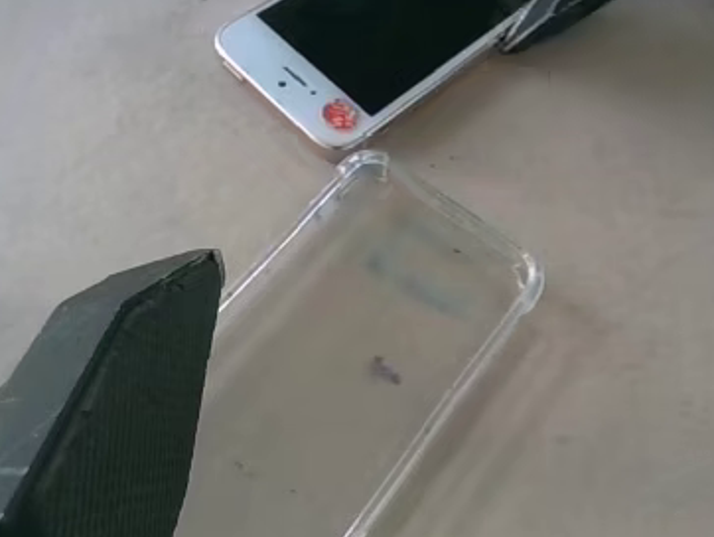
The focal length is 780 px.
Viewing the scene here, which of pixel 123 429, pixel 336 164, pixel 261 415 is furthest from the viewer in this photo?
pixel 336 164

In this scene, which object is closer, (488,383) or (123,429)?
(123,429)

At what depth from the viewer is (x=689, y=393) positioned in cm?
19.5

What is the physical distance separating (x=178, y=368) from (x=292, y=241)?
0.128 metres

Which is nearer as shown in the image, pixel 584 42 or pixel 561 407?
pixel 561 407

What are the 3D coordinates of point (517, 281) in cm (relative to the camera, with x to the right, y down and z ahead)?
(4.4, 0.3, 21.0)

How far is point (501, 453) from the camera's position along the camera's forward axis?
18.9 cm

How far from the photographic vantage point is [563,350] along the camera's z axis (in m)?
0.201

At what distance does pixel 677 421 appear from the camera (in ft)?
0.628

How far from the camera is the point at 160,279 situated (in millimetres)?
88

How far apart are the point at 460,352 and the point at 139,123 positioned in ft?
0.381

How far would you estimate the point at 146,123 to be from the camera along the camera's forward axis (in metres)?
0.234

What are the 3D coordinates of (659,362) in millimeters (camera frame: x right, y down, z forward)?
(79, 25, 199)

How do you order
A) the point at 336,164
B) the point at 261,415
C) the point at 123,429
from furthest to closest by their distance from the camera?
1. the point at 336,164
2. the point at 261,415
3. the point at 123,429

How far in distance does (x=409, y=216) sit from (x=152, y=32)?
0.343ft

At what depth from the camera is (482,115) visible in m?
0.236

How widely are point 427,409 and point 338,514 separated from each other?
33 mm

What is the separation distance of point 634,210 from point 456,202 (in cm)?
5.2

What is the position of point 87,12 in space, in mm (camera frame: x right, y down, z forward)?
(-86, -83, 253)

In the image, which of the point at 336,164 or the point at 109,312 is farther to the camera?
the point at 336,164

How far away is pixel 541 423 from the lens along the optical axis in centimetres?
19.2

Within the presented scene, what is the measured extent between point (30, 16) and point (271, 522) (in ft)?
0.580

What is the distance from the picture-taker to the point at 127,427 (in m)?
0.075
